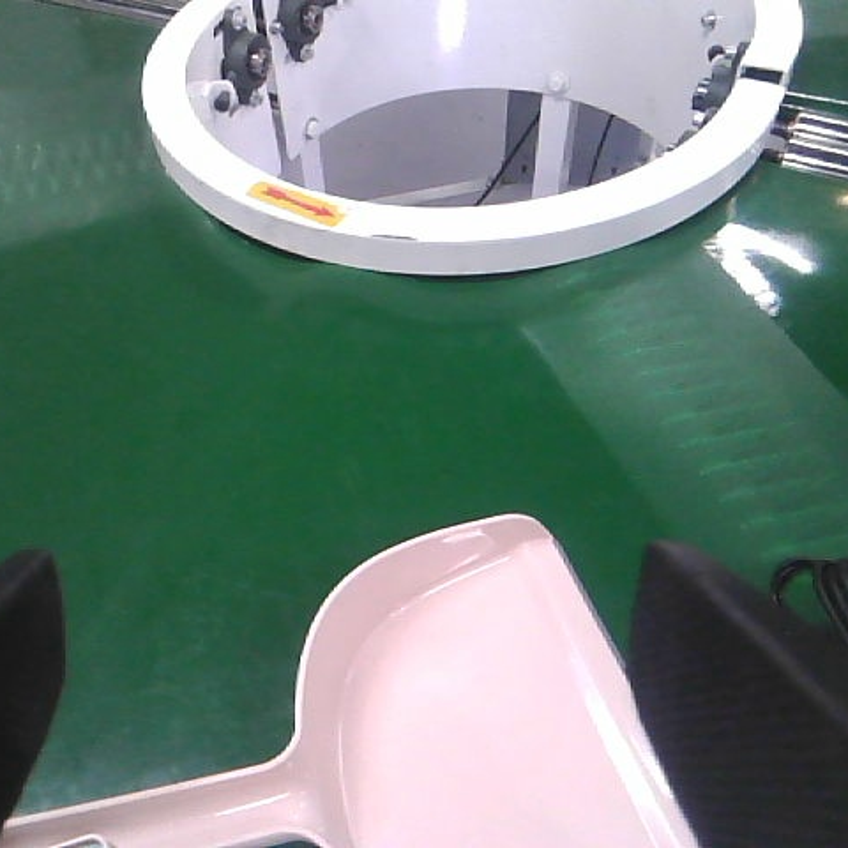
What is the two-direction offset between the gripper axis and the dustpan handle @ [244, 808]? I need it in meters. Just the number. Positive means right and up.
(-0.040, -0.212)
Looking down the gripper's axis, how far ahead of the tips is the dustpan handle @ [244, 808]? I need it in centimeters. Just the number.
16.2
